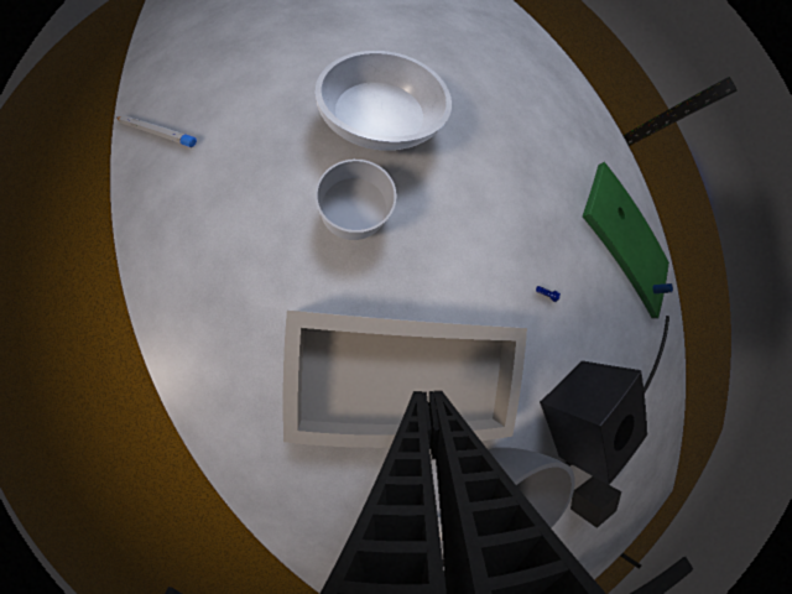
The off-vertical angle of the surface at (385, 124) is 90°.
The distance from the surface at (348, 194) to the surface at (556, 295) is 16 centimetres.
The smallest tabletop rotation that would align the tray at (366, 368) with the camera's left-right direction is 5°.
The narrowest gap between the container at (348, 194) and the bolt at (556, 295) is 12 centimetres.
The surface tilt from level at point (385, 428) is 86°.
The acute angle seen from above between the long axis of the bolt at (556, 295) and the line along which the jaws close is 16°.
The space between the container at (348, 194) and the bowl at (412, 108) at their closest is 1 centimetre.
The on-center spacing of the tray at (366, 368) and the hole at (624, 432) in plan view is 15 centimetres.
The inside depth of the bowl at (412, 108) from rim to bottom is 2 centimetres.
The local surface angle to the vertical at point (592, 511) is 0°.
